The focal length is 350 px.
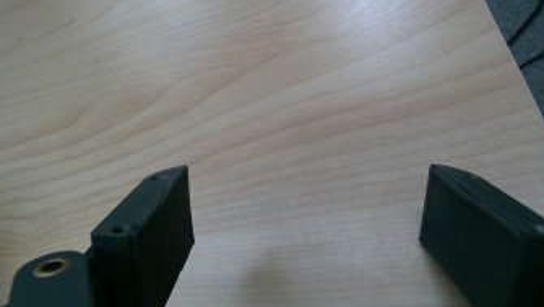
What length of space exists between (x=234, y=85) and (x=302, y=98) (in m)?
0.037

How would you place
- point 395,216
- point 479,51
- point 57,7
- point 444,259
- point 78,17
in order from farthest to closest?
point 57,7
point 78,17
point 479,51
point 395,216
point 444,259

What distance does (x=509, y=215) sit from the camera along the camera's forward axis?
6.2 cm

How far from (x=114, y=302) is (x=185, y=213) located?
0.030 metres

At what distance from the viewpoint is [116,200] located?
0.153 metres

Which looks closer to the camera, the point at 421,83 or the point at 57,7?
the point at 421,83

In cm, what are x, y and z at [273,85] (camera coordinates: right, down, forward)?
(0.1, -3.0, 15.9)

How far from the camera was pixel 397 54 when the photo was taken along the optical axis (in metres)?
0.144

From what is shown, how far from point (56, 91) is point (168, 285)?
0.621ft

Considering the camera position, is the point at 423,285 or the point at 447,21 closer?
the point at 423,285

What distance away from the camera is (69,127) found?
196mm

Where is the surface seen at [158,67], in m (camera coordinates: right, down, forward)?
(-0.062, -0.047, 0.196)

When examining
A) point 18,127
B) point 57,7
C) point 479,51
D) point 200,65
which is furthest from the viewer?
point 57,7

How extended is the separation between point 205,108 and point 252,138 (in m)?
0.034

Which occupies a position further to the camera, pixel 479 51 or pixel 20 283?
pixel 479 51

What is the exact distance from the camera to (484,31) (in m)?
0.135

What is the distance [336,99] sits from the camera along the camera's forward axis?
0.142m

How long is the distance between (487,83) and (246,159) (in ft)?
0.303

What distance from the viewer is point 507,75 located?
0.400 feet

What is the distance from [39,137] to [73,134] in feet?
0.087

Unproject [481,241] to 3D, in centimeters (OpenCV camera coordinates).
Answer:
(4.1, 1.7, 6.6)

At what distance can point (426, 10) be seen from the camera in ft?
0.494

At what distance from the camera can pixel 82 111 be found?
0.654ft
